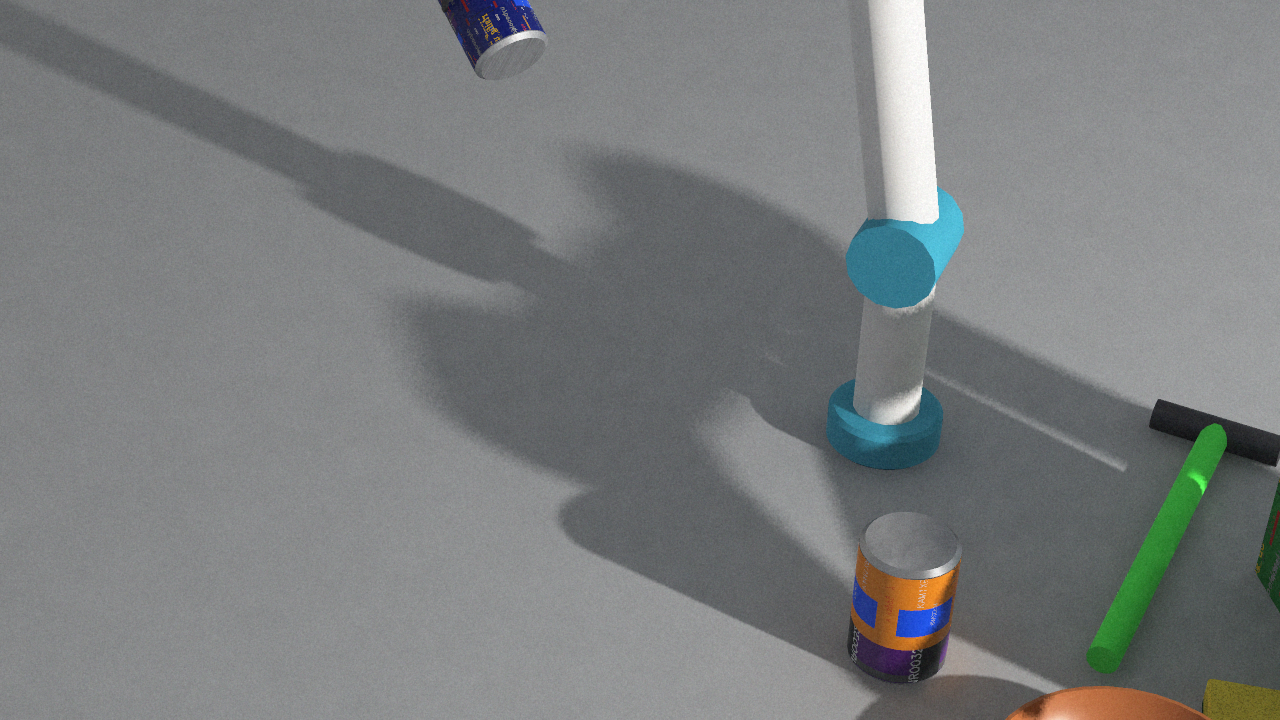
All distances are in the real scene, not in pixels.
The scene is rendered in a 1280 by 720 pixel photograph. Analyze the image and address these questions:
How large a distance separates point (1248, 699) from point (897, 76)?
0.52 metres

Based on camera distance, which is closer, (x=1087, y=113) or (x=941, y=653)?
(x=941, y=653)

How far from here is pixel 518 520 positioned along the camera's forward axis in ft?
5.26

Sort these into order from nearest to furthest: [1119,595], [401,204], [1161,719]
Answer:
[1161,719] < [1119,595] < [401,204]

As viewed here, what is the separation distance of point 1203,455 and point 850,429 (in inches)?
11.65

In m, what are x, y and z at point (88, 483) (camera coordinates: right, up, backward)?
(-0.454, -0.102, -1.627)

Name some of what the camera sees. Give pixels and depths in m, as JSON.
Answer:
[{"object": "hammer", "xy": [1174, 516], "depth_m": 1.588}]

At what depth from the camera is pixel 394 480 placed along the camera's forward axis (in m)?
1.64

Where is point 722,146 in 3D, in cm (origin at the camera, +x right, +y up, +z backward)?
(8.9, 23.0, -212.9)

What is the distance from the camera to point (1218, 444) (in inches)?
65.84

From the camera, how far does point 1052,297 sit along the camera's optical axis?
1.90 meters

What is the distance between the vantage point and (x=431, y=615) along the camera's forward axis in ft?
4.94

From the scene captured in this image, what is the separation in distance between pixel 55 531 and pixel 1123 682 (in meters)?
0.84

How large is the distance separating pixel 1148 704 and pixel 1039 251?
0.68 m

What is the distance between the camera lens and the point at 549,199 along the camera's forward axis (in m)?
2.03

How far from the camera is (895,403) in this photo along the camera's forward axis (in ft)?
5.42

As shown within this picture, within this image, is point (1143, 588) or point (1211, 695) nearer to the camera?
point (1211, 695)

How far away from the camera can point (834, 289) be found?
190.0 cm
